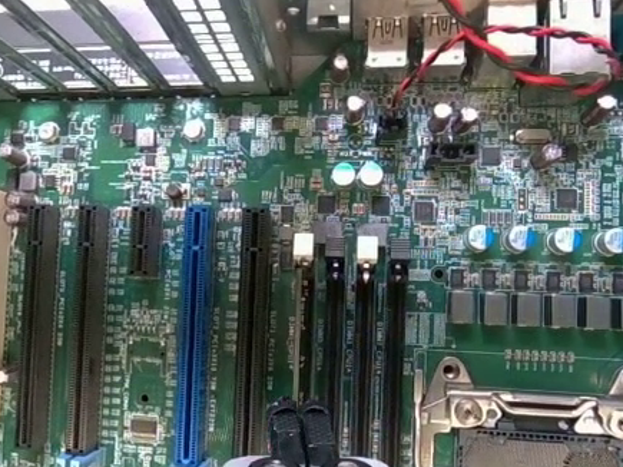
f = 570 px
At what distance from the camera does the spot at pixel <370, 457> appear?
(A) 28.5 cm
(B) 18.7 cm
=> B
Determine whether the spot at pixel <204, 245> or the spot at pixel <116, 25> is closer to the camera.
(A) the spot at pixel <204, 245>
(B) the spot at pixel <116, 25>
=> B
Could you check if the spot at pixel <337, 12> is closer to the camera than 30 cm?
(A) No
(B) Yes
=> B
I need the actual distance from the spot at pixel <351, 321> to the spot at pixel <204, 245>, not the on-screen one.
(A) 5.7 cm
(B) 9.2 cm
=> A
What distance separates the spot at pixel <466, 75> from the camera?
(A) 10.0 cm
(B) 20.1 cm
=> B
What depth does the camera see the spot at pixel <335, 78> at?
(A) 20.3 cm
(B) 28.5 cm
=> A
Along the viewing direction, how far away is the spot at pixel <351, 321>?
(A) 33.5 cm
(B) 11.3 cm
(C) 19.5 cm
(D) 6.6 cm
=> C
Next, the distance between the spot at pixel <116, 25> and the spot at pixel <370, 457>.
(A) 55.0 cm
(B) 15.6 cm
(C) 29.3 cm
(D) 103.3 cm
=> B
